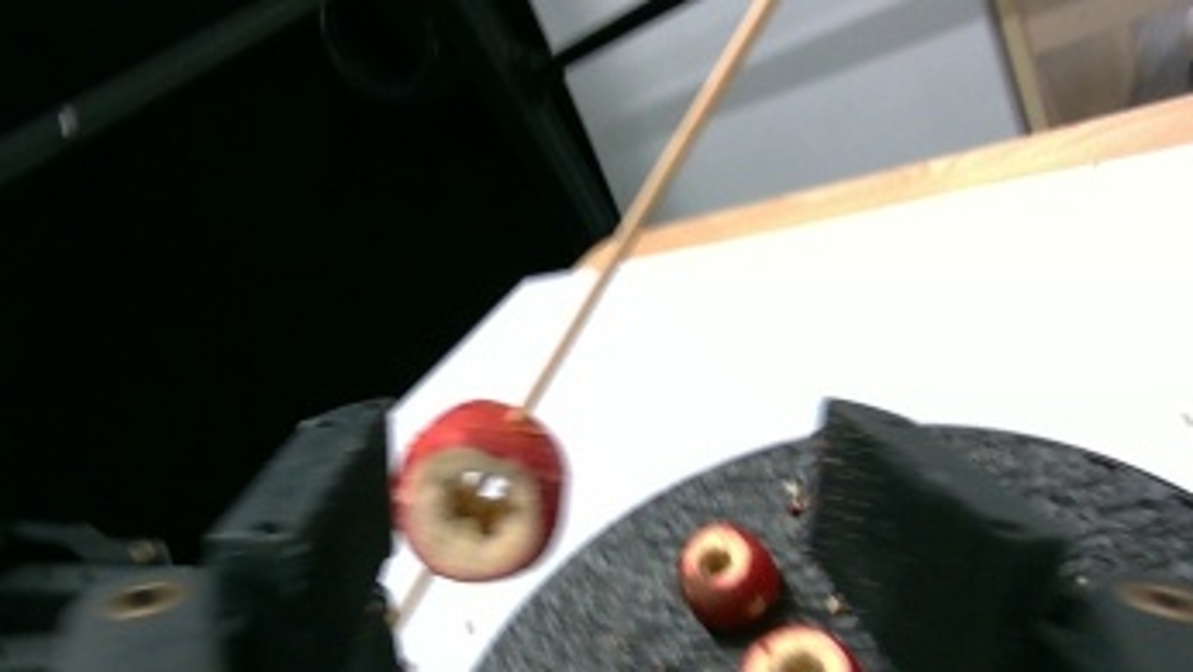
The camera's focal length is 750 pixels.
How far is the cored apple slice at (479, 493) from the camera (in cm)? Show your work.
Actual span ≈ 3.1 cm
Edges: (479, 401), (479, 580)
Span in pixels = 580 - 401 = 179 px
Distance = focal length × actual span / span in pixels = 750 × 3.1 / 179 = 13.0 cm
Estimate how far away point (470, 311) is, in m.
1.60
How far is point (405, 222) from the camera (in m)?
1.50
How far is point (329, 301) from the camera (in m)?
1.40
